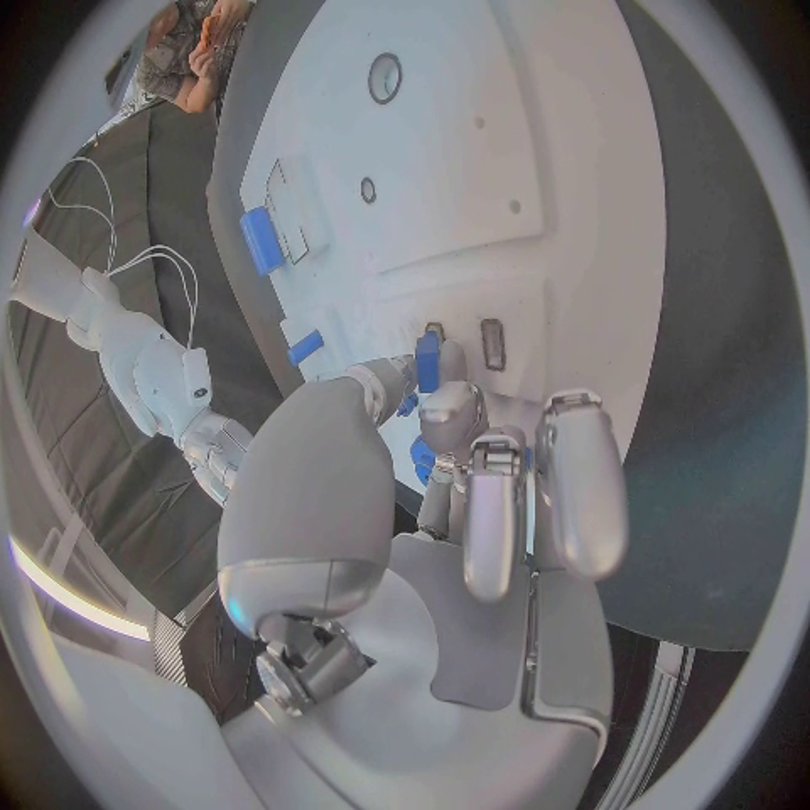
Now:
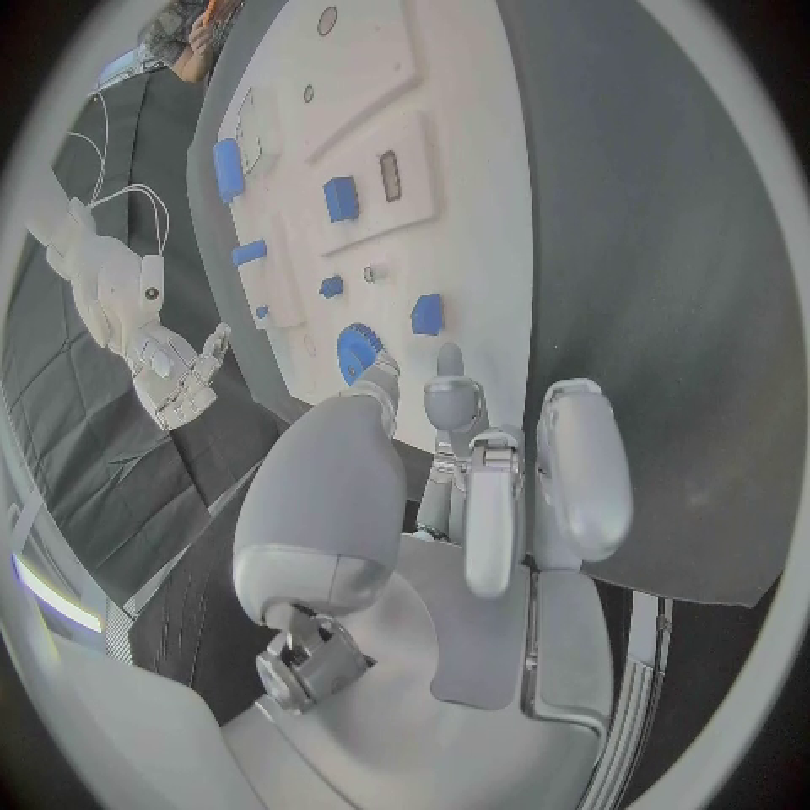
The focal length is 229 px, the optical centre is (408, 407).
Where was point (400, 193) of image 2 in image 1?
[503, 363]
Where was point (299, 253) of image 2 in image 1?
[364, 355]
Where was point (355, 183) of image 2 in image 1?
[443, 328]
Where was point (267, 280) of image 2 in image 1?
[324, 366]
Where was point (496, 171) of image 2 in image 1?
[612, 371]
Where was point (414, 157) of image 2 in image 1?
[525, 334]
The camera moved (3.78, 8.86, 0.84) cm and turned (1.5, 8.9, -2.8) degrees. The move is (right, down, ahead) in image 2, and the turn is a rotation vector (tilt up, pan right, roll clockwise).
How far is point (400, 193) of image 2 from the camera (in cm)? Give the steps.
In image 1: (503, 363)
Lens distortion: too large to triangulate
Depth ≈ 11.4 cm
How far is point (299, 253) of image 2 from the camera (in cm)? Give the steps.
In image 1: (364, 355)
Lens distortion: too large to triangulate
Depth ≈ 20.1 cm
